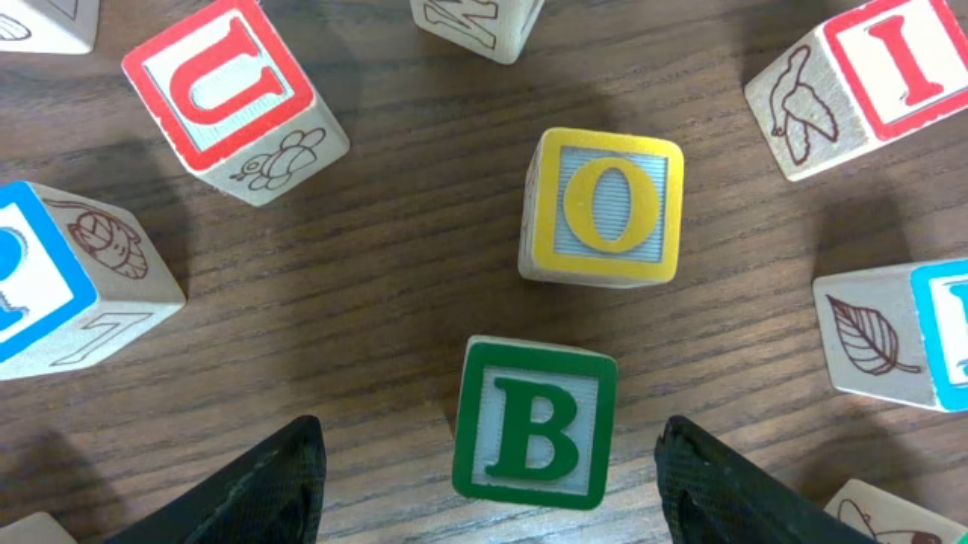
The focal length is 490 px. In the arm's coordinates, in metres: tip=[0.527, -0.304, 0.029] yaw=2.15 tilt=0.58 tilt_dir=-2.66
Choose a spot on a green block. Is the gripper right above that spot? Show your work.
Green block: at (536, 413)
Spot straight below the gripper: (482, 445)
Error right in the image ≈ 0.010 m
Error up in the image ≈ 0.006 m
Image right, in the arm's axes = (cos(yaw), sin(yaw)) = (cos(2.15), sin(2.15)) = (-0.547, 0.837)
Image up, in the arm's axes = (-sin(yaw), cos(yaw)) = (-0.837, -0.547)
Move = error right × image right + error up × image up = 0.010 × (-0.547, 0.837) + 0.006 × (-0.837, -0.547) = (-0.010, 0.005) m
Target = tip + move = (0.527, -0.304) + (-0.010, 0.005) = (0.517, -0.299) m
Distance to move = √((-0.010)² + 0.005²) = 0.011 m
Lined up (within 0.02 m)? 0.011 < 0.02, so yes
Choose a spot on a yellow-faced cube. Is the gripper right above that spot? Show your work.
Yellow-faced cube: at (602, 194)
Spot straight below the gripper: (482, 445)
Error right in the image ≈ 0.025 m
Error up in the image ≈ 0.051 m
Image right, in the arm's axes = (cos(yaw), sin(yaw)) = (cos(2.15), sin(2.15)) = (-0.547, 0.837)
Image up, in the arm's axes = (-sin(yaw), cos(yaw)) = (-0.837, -0.547)
Move = error right × image right + error up × image up = 0.025 × (-0.547, 0.837) + 0.051 × (-0.837, -0.547) = (-0.056, -0.007) m
Target = tip + move = (0.527, -0.304) + (-0.056, -0.007) = (0.471, -0.311) m
Distance to move = √((-0.056)² + (-0.007)²) = 0.056 m
Lined up (within 0.02 m)? 0.056 ≥ 0.02, so no
